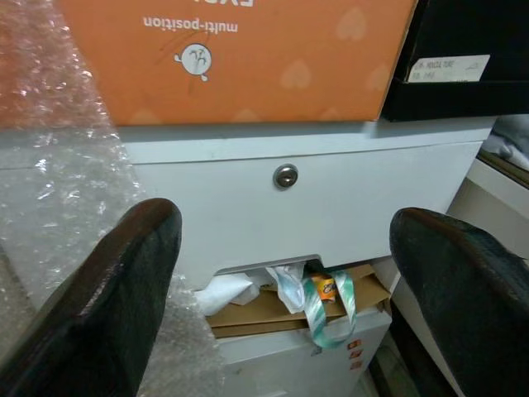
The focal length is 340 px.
The camera depth at the keyhole is 289 mm.
Measured across, the keyhole comes to 23 mm.
